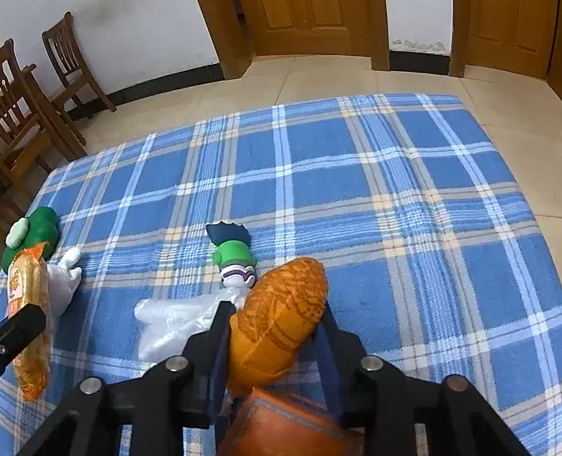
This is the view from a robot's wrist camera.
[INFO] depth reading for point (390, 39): 124 cm
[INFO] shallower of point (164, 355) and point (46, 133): point (164, 355)
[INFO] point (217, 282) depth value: 18 cm
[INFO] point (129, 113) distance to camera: 176 cm
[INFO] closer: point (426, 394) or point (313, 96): point (426, 394)
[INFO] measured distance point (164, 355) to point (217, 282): 6 cm
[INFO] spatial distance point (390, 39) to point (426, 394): 167 cm
